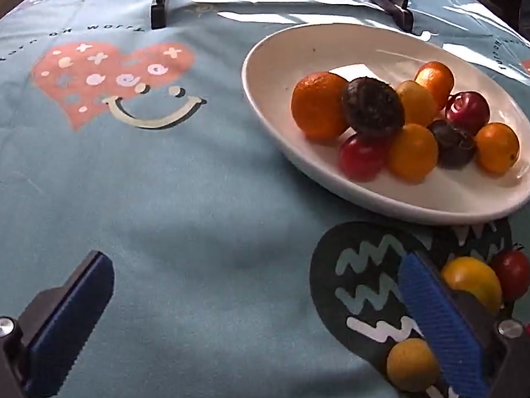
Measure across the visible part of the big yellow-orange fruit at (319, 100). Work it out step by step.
Actual size ~ 4.5 cm
Opposite edges: (319, 72), (319, 140)
Apparent size = 140 - 72 = 68 px
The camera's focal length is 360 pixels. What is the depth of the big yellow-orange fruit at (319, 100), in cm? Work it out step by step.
Depth = focal length * actual size / apparent size = 360 * 4.5 / 68 = 23.8 cm
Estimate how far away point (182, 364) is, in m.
0.138
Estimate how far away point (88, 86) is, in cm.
27.8
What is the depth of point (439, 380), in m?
0.134
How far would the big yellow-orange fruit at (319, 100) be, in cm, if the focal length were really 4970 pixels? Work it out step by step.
Depth = focal length * actual size / apparent size = 4970 * 4.5 / 68 = 328.9 cm
